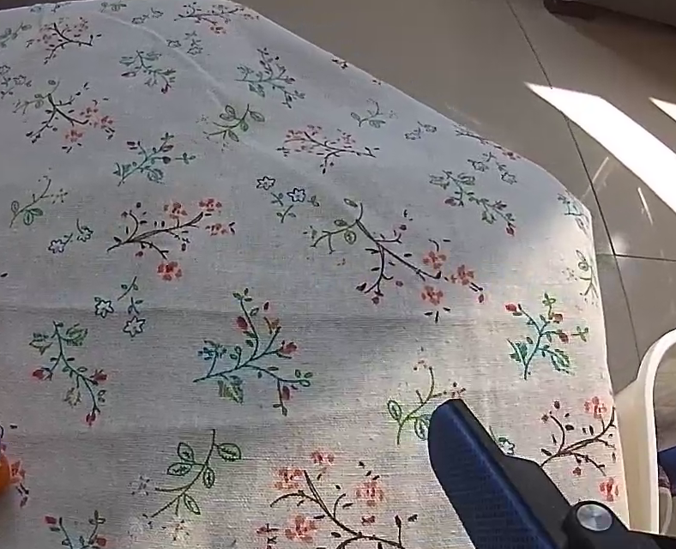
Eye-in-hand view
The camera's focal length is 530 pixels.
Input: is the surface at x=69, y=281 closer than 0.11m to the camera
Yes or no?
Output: No
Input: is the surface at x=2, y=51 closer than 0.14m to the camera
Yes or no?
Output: No
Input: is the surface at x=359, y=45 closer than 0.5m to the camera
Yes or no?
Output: No
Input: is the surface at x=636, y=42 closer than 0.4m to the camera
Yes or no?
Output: No
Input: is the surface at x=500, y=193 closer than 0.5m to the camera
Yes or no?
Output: Yes
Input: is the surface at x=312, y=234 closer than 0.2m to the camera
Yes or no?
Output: No
